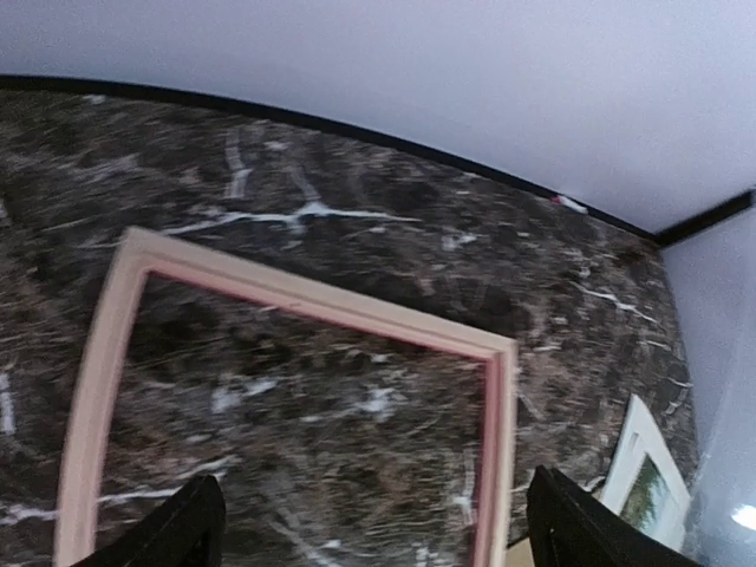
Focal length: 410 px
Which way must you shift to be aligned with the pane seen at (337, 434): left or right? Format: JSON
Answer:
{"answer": "left"}
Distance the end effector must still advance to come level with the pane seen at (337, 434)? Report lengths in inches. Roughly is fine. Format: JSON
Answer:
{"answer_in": 6}
